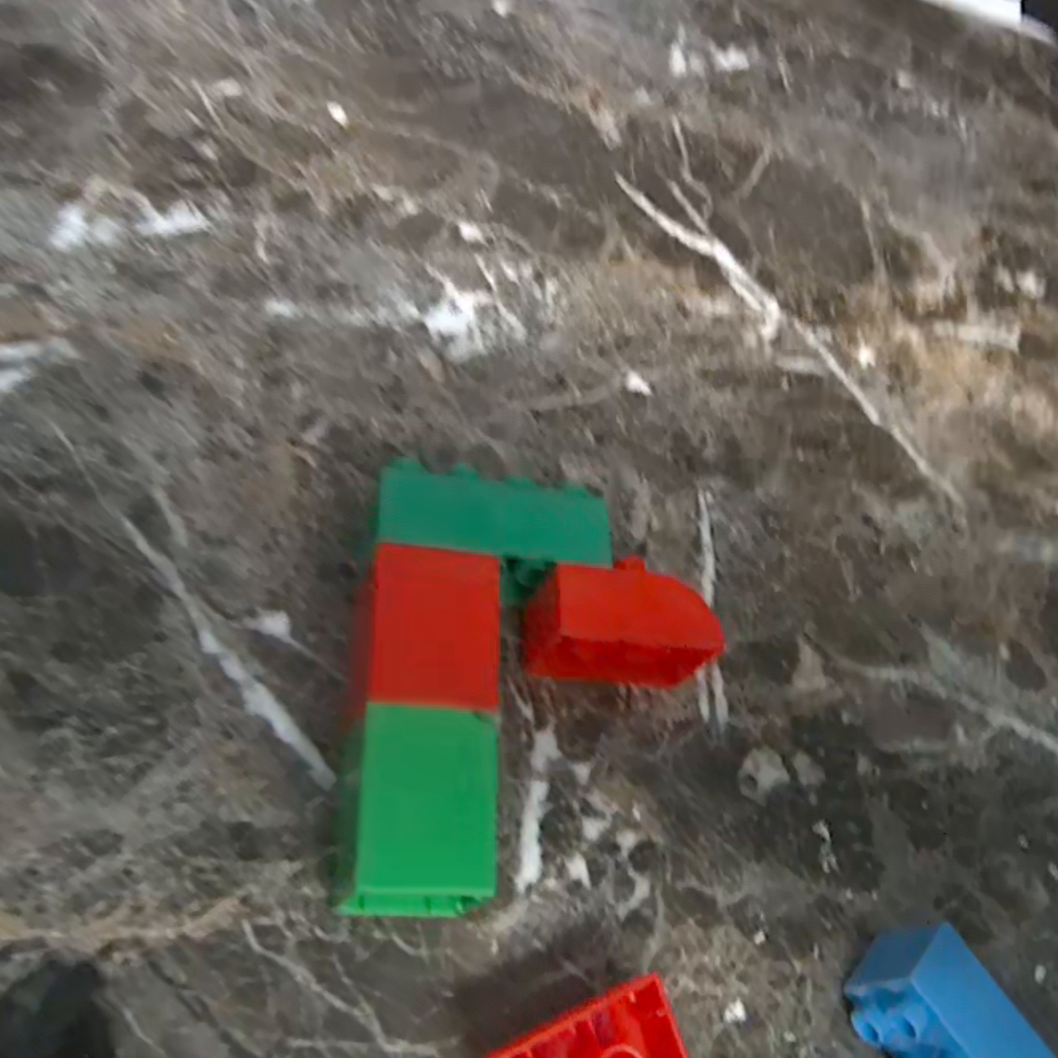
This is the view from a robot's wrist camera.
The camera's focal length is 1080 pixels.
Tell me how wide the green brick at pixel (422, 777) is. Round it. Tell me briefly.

Just about 3 cm.

